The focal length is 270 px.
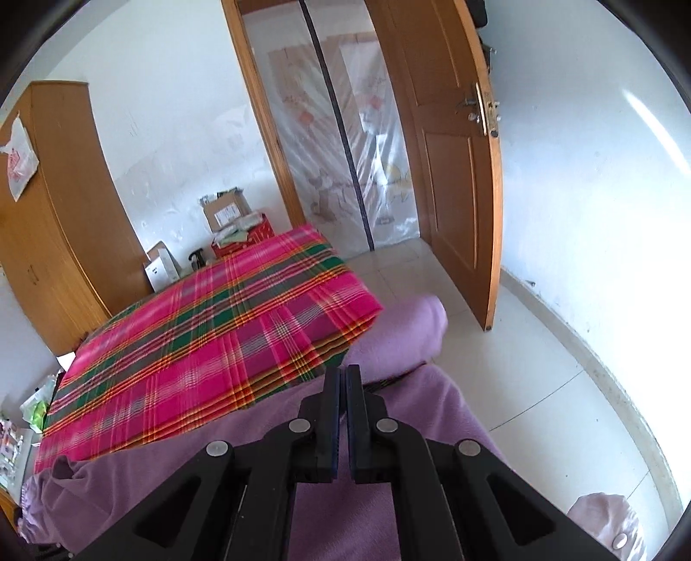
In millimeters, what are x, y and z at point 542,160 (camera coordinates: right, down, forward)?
(752, -538, 678)

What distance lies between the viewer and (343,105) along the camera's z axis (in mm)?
1313

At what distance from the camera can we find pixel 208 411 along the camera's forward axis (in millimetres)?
242

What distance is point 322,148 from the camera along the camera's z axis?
145.9cm

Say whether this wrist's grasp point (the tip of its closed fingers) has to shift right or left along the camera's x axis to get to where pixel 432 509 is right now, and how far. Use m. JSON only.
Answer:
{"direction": "right", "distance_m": 0.019}

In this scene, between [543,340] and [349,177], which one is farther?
[349,177]

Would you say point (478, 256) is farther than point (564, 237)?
Yes

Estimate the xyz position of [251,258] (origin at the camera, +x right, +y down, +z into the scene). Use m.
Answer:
(-0.196, -0.095, 0.540)

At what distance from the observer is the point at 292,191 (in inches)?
52.87

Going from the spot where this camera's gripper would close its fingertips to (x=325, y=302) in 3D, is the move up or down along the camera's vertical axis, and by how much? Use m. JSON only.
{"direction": "up", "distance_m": 0.037}

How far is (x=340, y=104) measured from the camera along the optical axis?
4.285ft

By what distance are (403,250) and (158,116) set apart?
180.5cm

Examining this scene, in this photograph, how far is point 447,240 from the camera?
1.33m

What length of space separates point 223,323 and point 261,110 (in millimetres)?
1235

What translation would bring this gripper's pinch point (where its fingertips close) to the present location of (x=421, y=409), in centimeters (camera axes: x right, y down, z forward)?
(5.9, 4.5, 5.7)

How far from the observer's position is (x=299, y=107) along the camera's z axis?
1.27 metres

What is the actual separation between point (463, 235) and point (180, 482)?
1250mm

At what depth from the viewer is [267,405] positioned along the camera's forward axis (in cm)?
19.9

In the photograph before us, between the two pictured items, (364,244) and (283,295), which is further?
(364,244)

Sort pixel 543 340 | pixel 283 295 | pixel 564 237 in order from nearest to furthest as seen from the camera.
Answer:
pixel 283 295
pixel 564 237
pixel 543 340

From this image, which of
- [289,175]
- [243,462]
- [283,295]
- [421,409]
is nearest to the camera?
[243,462]

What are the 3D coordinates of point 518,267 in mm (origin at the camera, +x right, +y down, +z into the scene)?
(878, -180, 1109)

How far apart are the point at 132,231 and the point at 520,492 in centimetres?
182.3

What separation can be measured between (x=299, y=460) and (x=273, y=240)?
57.7 centimetres

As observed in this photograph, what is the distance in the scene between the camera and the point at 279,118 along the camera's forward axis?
128.8 cm

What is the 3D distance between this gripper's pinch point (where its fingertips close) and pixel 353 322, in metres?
0.17

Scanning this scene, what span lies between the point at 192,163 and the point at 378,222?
1279 mm
